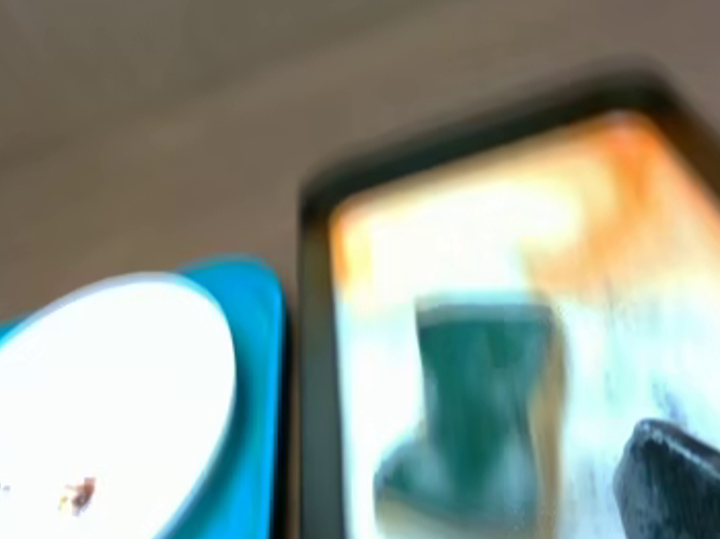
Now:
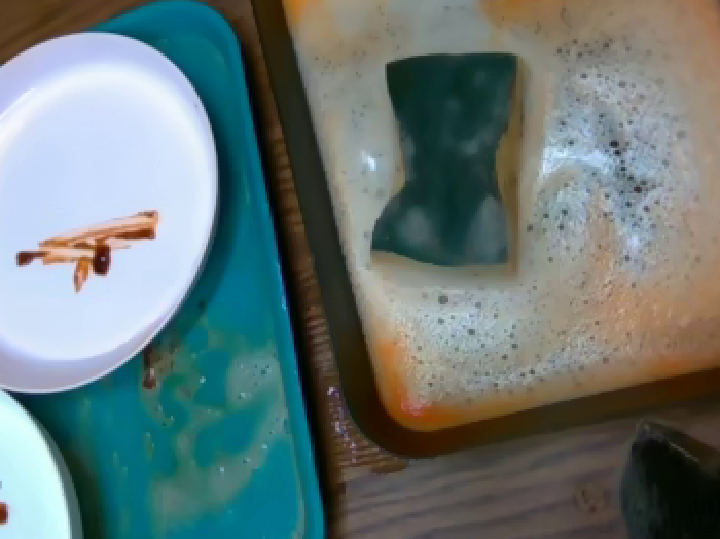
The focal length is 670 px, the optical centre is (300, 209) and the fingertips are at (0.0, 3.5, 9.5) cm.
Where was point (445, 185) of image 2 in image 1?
[467, 431]
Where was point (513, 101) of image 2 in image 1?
[549, 357]
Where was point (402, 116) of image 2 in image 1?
[427, 359]
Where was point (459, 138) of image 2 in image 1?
[486, 380]
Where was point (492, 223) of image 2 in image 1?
[519, 475]
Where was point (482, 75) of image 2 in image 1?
[515, 328]
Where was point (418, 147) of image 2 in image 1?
[441, 387]
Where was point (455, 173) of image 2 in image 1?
[479, 417]
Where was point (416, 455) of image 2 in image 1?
out of view
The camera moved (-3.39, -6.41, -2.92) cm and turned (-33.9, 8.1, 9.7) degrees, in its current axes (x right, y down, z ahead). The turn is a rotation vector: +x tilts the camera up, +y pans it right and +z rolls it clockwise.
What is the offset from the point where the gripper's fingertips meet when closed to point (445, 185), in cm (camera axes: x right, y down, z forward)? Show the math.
Match in image 1: (467, 431)
Lens distortion: small
With the camera's turn undone = (467, 431) rotated by (33.9, -8.1, -9.7) degrees = (366, 0)
Parallax in y = 0 - 185 = -185 px
Pixels from centre = 0 - 209 = -209 px
Depth = (focal length * move down - pixels from centre * move ahead) / parallax = (670 * (-6.41) - (-209) * (-2.92)) / (-185) = (-4294.7 - 610.28) / (-185) = -4904.98 / (-185) = 26.5 cm
Right of the camera = (x - centre x) * depth / focal length = (445 - 300) * 26.5 / 670 = 5.7 cm
Down from the camera = (y - centre y) * depth / focal length = (185 - 209) * 26.5 / 670 = -0.9 cm
From the fingertips = (right, down, depth) - fingertips = (5.7, -0.9, 26.5) - (0.0, 3.5, 9.5) = (5.7, -4.4, 17.0) cm
Would the fingertips close on that exact spot? no
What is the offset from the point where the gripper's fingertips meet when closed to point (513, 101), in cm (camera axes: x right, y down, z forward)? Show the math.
Match in image 1: (549, 357)
Lens distortion: small
With the camera's turn undone = (549, 357) rotated by (33.9, -8.1, -9.7) degrees = (443, -89)
Parallax in y = -89 - 101 = -190 px
Pixels from centre = -89 - 209 = -298 px
Depth = (focal length * move down - pixels from centre * move ahead) / parallax = (670 * (-6.41) - (-298) * (-2.92)) / (-190) = (-4294.7 - 870.16) / (-190) = -5164.86 / (-190) = 27.2 cm
Right of the camera = (x - centre x) * depth / focal length = (513 - 300) * 27.2 / 670 = 8.6 cm
Down from the camera = (y - centre y) * depth / focal length = (101 - 209) * 27.2 / 670 = -4.4 cm
From the fingertips = (right, down, depth) - fingertips = (8.6, -4.4, 27.2) - (0.0, 3.5, 9.5) = (8.6, -7.9, 17.7) cm
Would the fingertips close on that exact spot? no
